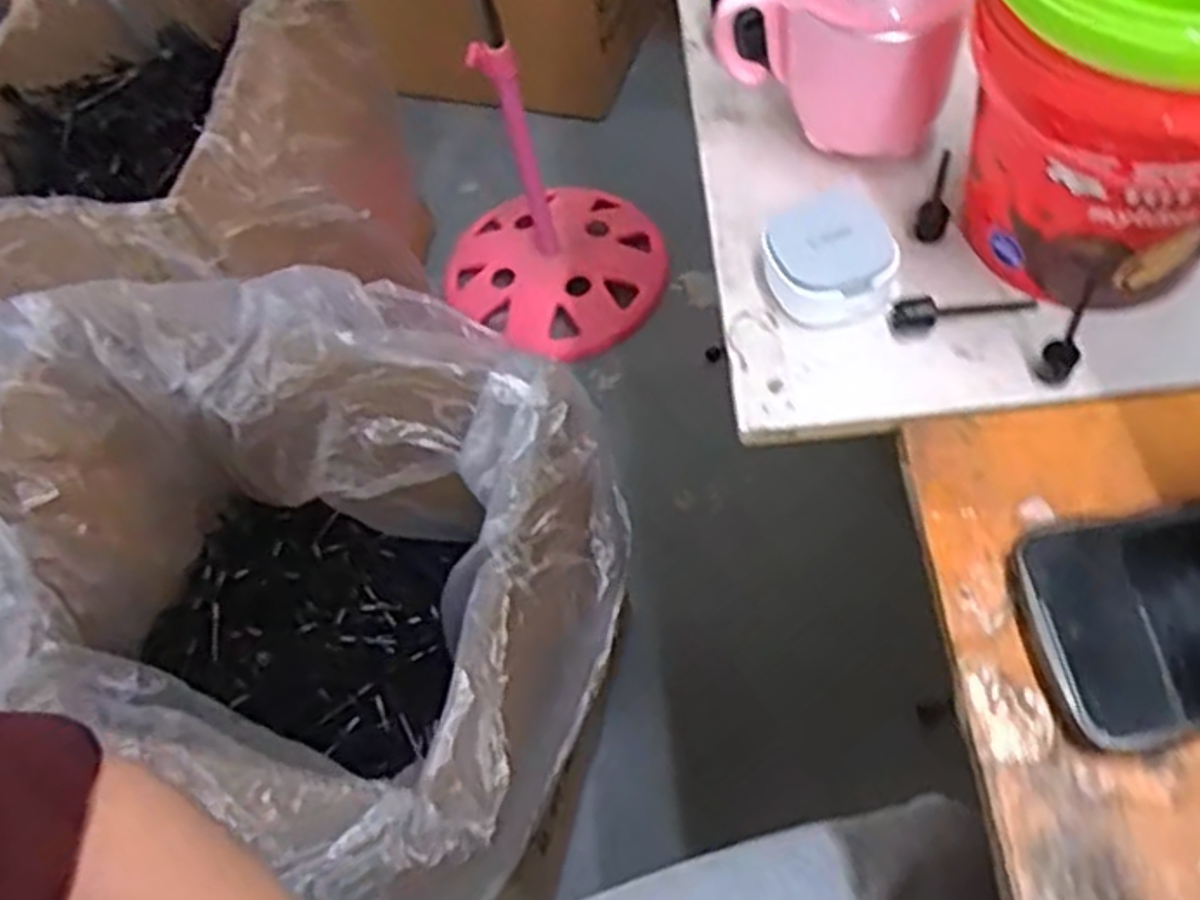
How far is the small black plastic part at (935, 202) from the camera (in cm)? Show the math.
Endpoints: (951, 152), (920, 243)
True size ~ 4.5 cm
Apparent size = sqrt((951 - 920)**2 + (243 - 152)**2) = 96 px
Focal length ~ 1010 px
Distance = focal length * true size / apparent size = 1010 * 4.5 / 96 = 47.3 cm
